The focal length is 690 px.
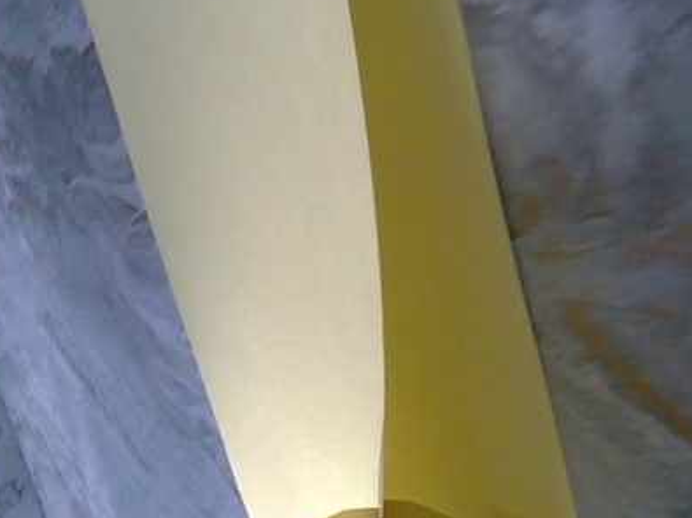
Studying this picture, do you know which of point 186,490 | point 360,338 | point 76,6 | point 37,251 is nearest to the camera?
point 360,338

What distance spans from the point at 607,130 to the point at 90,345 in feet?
0.793

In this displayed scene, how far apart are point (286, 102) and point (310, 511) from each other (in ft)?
0.277

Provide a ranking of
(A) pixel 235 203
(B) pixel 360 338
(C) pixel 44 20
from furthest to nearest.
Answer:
(C) pixel 44 20, (A) pixel 235 203, (B) pixel 360 338

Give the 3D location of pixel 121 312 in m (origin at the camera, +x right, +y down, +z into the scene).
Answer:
(-0.070, 0.017, 0.215)

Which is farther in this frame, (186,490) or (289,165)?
(186,490)

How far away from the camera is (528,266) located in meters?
0.076

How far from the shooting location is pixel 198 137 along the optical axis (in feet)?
0.429

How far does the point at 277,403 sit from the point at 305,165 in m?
0.056

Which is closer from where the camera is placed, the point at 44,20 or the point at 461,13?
the point at 461,13

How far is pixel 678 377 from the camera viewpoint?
6.5cm

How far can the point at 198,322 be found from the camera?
162 millimetres

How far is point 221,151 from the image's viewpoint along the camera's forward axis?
0.409 ft

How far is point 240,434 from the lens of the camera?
0.529 ft

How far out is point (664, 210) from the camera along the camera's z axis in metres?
0.061

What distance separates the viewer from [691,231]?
0.196 ft

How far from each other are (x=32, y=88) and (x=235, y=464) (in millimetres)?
137

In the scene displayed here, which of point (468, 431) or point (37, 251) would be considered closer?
point (468, 431)

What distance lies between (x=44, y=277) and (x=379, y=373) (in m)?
0.237

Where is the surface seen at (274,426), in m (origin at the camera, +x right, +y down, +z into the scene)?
(-0.015, 0.035, 0.143)

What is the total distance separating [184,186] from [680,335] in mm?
106

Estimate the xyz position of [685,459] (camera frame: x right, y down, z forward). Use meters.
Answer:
(0.034, 0.020, 0.066)

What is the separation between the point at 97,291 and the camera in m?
0.231
